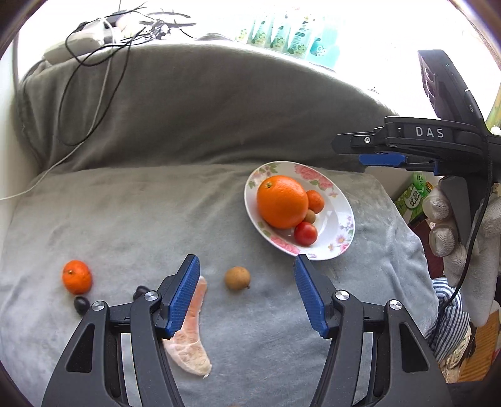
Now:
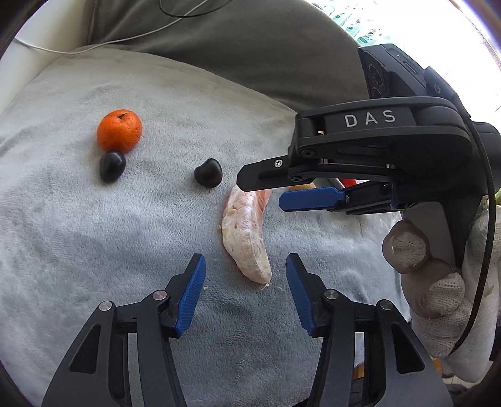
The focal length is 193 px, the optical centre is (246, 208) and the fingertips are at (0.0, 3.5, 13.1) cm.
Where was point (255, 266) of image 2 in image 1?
[188, 368]
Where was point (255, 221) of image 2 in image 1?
[183, 333]
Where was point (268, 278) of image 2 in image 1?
[205, 371]
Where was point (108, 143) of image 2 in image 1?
[73, 291]
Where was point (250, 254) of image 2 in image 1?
[179, 361]
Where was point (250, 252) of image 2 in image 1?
[179, 360]
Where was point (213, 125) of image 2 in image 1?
[144, 239]
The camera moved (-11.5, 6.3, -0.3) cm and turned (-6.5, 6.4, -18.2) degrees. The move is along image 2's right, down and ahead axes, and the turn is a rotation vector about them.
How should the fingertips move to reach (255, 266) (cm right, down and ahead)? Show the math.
Same point in image 1: (188, 368)
Lens distortion: too large to triangulate
Estimated depth ≈ 13.2 cm
Right of the camera ≈ 0.6 cm
Down from the camera ≈ 4.2 cm
From the fingertips = (right, down, depth) - fingertips = (0.6, 4.2, 13.2) - (0.0, 3.5, 13.1) = (0.6, 0.7, 0.1) cm
Between the fingers? yes
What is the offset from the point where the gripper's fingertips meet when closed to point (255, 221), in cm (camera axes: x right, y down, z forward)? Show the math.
Same point in image 1: (183, 333)
Lens distortion: too large to triangulate
Estimated depth ≈ 14.8 cm
Right of the camera = (x - centre x) · depth / focal length = (255 - 246) · 14.8 / 193 = 0.7 cm
Down from the camera = (y - centre y) · depth / focal length = (221 - 208) · 14.8 / 193 = 1.0 cm
From the fingertips = (right, down, depth) - fingertips = (0.7, 1.0, 14.8) - (0.0, 3.5, 13.1) = (0.7, -2.5, 1.7) cm
Between the fingers? no
